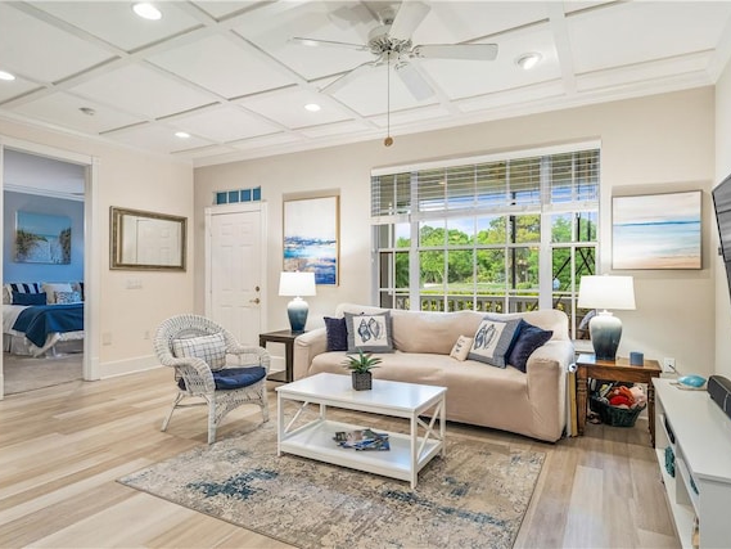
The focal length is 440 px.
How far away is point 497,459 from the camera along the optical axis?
8.96ft

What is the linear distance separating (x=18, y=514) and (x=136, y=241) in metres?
3.66

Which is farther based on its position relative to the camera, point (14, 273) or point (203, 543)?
point (14, 273)

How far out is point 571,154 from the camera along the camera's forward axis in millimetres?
3811

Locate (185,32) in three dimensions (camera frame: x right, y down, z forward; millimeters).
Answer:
(-1100, -1480, 2728)

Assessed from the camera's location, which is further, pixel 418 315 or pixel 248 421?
pixel 418 315

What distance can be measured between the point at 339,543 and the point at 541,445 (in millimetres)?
1682

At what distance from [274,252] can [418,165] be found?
2.06m

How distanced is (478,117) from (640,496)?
10.6ft

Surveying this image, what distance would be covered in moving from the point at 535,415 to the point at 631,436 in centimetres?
80

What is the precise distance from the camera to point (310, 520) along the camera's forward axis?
6.80ft

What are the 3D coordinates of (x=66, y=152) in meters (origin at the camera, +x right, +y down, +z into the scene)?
(-3.10, -1.27, 4.65)

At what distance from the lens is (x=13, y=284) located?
732 centimetres

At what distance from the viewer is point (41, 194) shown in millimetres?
7742

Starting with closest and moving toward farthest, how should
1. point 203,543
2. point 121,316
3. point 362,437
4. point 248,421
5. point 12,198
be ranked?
point 203,543 < point 362,437 < point 248,421 < point 121,316 < point 12,198

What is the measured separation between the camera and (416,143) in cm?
448

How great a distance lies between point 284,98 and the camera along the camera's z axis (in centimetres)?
375

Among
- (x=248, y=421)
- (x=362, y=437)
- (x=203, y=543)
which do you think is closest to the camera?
(x=203, y=543)

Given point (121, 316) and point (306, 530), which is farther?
point (121, 316)

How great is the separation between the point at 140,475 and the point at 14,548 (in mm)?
695

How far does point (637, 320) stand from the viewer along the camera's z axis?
3455 mm

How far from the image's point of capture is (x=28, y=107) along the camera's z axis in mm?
4000

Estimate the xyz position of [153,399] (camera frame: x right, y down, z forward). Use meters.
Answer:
(-1.96, 1.16, 4.13)
